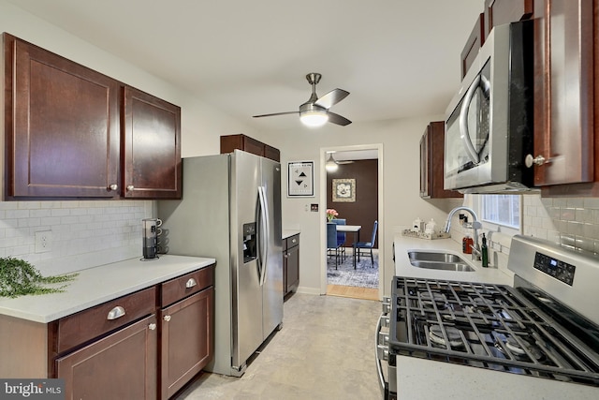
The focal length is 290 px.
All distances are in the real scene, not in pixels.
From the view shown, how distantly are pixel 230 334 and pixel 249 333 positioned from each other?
21 cm

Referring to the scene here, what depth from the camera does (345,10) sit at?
166 centimetres

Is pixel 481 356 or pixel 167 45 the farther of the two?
pixel 167 45

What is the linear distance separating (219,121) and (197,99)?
16.2 inches

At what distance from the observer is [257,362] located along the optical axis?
245 cm

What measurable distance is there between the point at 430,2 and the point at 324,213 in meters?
2.94

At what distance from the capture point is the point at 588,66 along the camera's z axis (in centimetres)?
55

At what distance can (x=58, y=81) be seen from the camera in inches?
59.2

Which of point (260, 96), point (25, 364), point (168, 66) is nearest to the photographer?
point (25, 364)

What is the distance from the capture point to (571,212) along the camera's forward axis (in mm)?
1151

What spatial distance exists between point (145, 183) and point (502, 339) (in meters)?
2.09

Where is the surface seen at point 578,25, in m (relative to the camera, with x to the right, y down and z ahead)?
(0.55, -0.34, 0.57)

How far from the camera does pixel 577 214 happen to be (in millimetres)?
1107

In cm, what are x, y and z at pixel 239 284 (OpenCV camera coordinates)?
(-47, 66, 226)

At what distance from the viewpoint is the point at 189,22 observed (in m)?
1.77

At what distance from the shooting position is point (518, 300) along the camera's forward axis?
1.19 m

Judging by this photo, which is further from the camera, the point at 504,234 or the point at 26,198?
the point at 504,234

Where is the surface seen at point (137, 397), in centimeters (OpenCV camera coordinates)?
(-91, 110, 163)

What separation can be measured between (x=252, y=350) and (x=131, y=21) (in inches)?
98.6

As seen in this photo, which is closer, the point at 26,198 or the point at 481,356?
the point at 481,356

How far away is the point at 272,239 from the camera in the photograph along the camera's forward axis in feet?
9.25

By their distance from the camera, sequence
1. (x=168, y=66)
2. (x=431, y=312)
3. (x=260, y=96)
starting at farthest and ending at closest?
1. (x=260, y=96)
2. (x=168, y=66)
3. (x=431, y=312)

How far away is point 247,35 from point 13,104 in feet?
4.24
